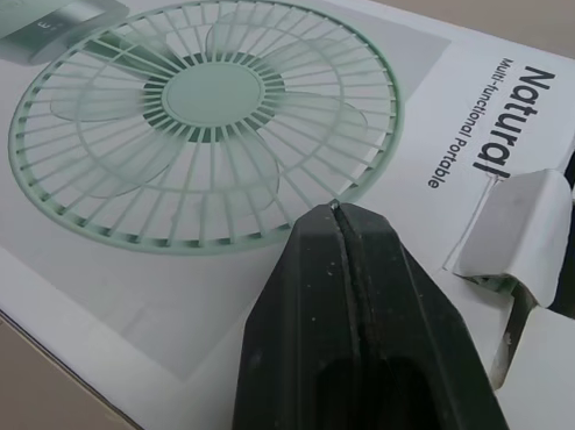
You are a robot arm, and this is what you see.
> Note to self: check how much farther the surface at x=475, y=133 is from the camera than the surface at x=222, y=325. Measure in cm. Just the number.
2.9
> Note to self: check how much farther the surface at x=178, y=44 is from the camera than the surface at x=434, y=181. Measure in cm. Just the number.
4.0
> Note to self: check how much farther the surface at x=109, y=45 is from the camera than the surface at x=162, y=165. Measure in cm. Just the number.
3.1
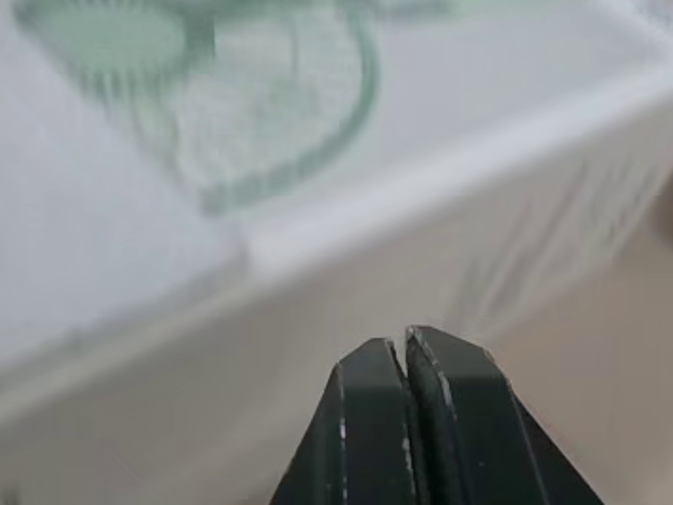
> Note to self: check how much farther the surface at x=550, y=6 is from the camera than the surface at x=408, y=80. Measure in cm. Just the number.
4.3
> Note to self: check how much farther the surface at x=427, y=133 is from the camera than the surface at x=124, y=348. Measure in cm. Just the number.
5.5
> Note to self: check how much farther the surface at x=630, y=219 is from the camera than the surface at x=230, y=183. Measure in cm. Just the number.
11.2
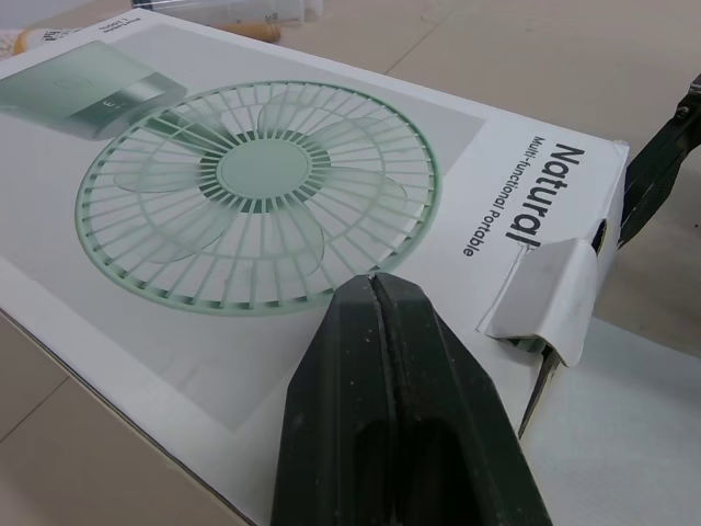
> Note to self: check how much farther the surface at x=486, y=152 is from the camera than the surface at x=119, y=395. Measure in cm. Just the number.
5.4
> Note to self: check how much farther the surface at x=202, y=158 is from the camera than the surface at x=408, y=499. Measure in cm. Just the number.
8.2
